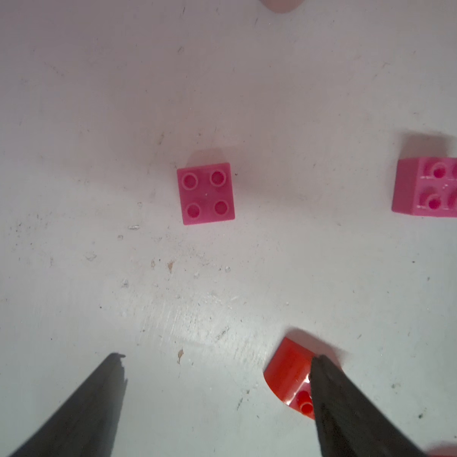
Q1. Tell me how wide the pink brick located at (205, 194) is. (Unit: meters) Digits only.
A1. 0.031

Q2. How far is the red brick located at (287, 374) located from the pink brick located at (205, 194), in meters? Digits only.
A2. 0.125

